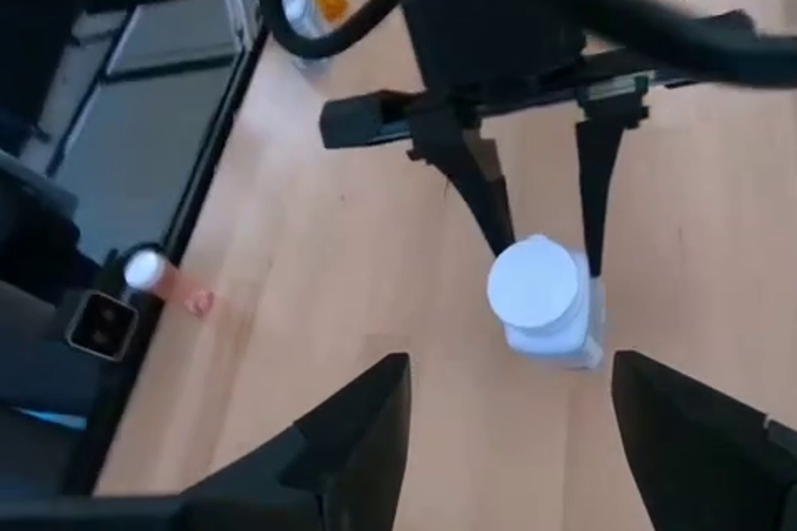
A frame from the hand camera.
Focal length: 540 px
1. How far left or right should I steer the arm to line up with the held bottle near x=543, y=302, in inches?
Right 0.7 inches.
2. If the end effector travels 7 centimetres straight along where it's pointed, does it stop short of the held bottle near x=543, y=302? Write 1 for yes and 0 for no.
1
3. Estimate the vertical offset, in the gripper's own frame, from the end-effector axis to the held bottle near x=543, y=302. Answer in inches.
Down 1.1 inches.
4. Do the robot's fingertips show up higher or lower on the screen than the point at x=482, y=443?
Higher.
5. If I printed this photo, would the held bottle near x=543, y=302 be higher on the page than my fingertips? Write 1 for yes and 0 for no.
1.
